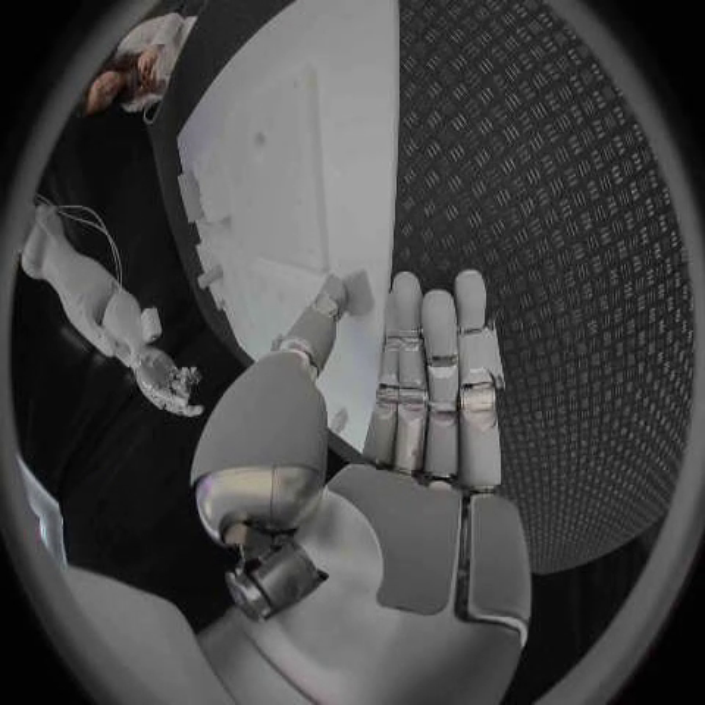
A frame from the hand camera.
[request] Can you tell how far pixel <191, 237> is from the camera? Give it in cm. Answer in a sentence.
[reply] Pixel <191, 237> sits about 33.1 centimetres away.
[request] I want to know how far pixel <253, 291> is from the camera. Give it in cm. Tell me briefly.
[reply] Roughly 24.2 centimetres.
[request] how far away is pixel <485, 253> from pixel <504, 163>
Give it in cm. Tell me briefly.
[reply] Estimated: 3.9 centimetres.
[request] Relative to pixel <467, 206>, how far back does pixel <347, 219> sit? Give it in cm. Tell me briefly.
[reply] 3.8 centimetres behind.
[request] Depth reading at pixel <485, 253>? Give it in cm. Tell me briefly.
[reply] Estimated at 8.8 centimetres.
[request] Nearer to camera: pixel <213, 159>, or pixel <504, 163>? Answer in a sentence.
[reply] Pixel <504, 163> is nearer.
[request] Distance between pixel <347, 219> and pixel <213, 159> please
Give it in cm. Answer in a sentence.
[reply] I'd say 18.6 centimetres.
